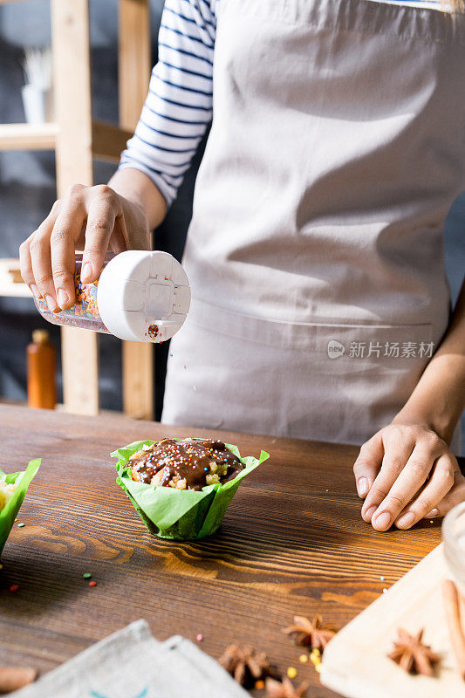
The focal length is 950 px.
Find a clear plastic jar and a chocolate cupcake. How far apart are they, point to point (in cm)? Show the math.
Clear plastic jar: pixel (129, 298), depth ≈ 57.8 cm
Chocolate cupcake: pixel (181, 482), depth ≈ 57.2 cm
Offset across the image ≈ 11.6 cm
Depth offset = 57.8 - 57.2 = 0.6 cm
Distance = sqrt(offset across the image^2 + depth offset^2) = sqrt(11.6^2 + 0.6^2) = 11.6 cm
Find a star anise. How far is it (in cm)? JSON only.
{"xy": [413, 653], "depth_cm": 46.8}
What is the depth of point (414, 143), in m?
0.77
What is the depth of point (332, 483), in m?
0.67
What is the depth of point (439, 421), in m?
0.72
